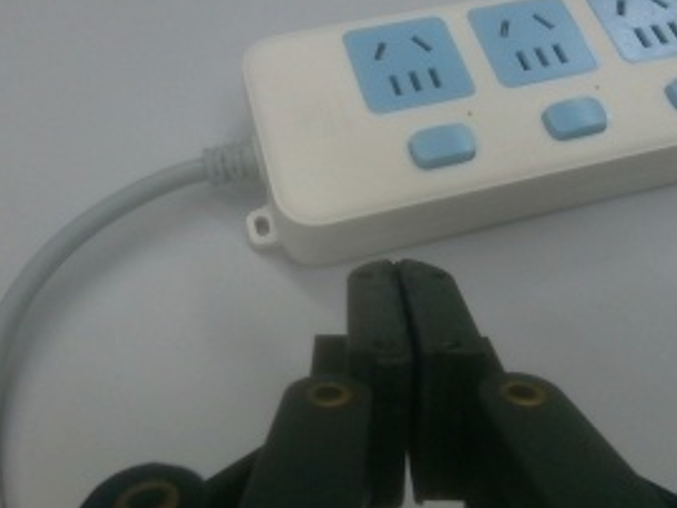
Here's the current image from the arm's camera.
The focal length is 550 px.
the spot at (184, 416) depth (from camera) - 6.1 in
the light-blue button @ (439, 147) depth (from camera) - 6.2 in
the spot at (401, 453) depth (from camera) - 3.1 in
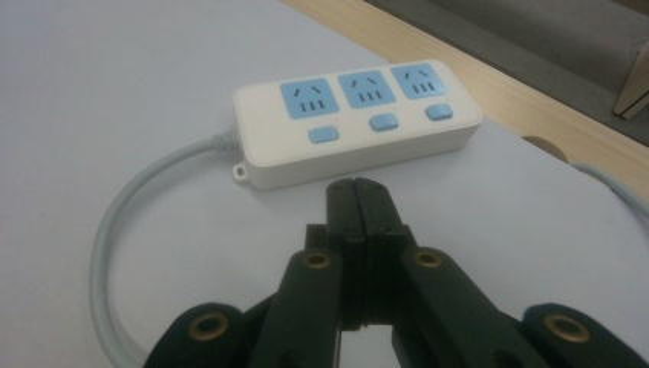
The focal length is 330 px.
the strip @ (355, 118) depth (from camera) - 8.7 in
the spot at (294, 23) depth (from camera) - 12.7 in
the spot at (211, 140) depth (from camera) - 8.5 in
